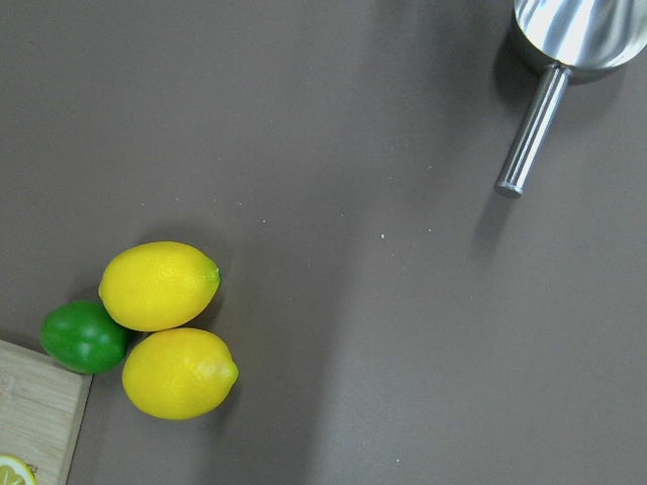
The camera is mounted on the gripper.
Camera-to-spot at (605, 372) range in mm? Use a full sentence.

The distance from the camera to the spot at (605, 372) is 347 mm.

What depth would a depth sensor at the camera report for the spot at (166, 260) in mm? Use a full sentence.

By my estimate, the spot at (166, 260) is 339 mm from the camera.

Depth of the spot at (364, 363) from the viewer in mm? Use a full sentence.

Relative to the camera, the spot at (364, 363) sits at a depth of 369 mm.

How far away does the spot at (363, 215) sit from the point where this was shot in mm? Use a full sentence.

The estimated depth of the spot at (363, 215) from the camera is 373 mm.

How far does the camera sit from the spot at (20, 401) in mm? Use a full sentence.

The spot at (20, 401) has a depth from the camera of 385 mm.

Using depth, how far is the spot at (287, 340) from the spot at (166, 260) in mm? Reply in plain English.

Straight-line distance, the spot at (287, 340) to the spot at (166, 260): 114 mm.

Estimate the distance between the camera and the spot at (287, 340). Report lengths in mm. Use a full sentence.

The range from the camera to the spot at (287, 340) is 377 mm.

